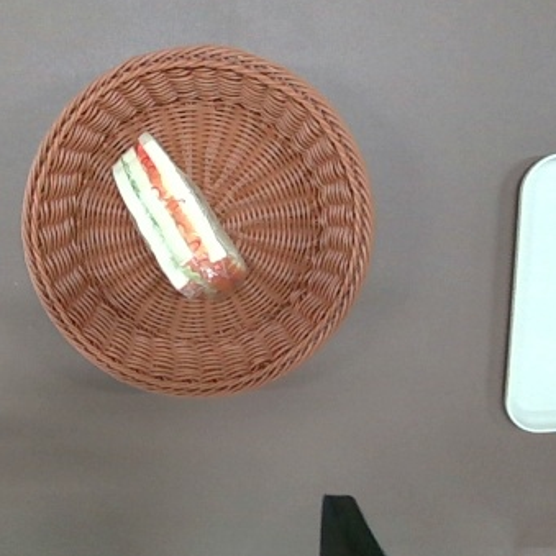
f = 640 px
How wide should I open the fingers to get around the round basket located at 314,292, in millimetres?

approx. 291 mm

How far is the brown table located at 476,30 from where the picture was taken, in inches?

approx. 21.5 in

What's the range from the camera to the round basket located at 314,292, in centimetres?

approx. 56.6 cm

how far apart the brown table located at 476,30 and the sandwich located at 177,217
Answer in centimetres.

approx. 31.4 cm

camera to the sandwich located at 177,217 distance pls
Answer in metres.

approx. 0.484 m

